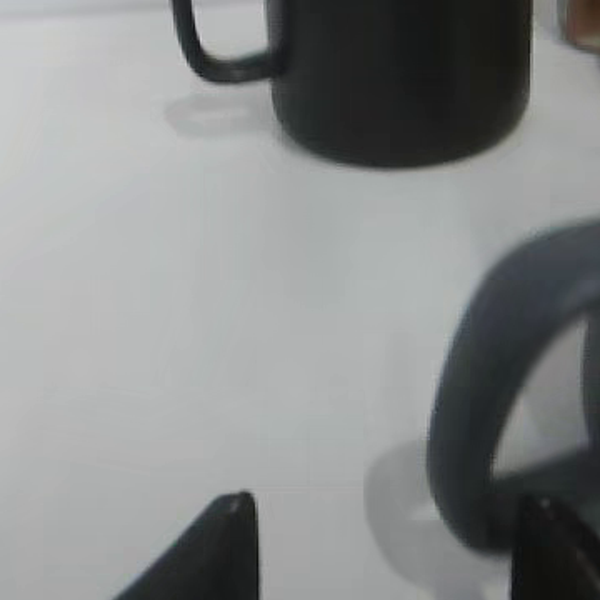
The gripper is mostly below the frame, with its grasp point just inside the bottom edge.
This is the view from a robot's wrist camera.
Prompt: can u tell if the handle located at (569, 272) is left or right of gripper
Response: Right, that's it.

